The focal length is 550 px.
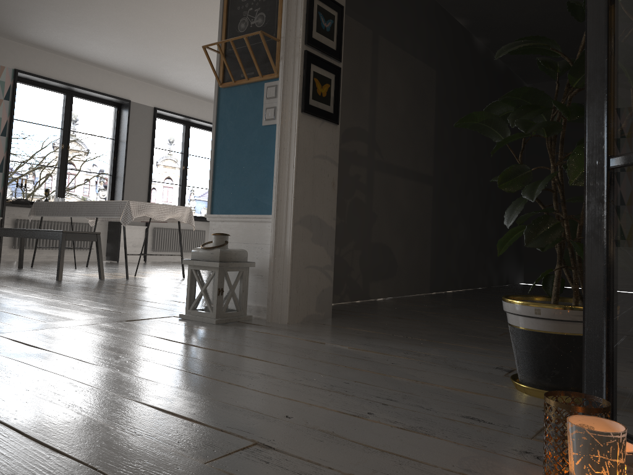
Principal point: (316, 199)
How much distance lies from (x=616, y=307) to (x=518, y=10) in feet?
17.5

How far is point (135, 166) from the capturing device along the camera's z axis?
355 inches

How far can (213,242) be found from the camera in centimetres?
305

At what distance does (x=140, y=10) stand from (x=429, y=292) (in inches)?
176

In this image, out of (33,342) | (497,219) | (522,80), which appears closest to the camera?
(33,342)

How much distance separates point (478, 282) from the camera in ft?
21.5

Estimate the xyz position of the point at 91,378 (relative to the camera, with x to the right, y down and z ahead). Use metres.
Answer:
(-0.69, 0.55, 1.68)

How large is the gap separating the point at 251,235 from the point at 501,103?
163 cm

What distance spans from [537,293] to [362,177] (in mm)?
3001

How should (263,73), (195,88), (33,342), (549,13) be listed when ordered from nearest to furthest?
(33,342)
(263,73)
(549,13)
(195,88)

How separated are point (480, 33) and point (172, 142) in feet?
145

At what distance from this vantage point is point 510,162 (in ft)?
25.0

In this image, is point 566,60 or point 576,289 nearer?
point 576,289

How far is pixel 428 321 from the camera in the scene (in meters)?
3.37

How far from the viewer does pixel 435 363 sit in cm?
213

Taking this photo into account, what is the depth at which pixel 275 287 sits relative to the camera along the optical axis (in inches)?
119

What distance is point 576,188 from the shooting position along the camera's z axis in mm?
7761

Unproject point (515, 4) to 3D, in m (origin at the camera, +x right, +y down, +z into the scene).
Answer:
(2.06, -2.02, 5.64)

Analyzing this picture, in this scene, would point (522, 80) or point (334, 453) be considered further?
point (522, 80)

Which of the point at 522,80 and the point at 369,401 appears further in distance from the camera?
the point at 522,80

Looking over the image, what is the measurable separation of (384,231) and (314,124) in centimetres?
180

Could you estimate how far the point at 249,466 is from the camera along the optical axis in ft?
3.55

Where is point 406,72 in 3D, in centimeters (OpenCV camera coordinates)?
(84, -119, 509)
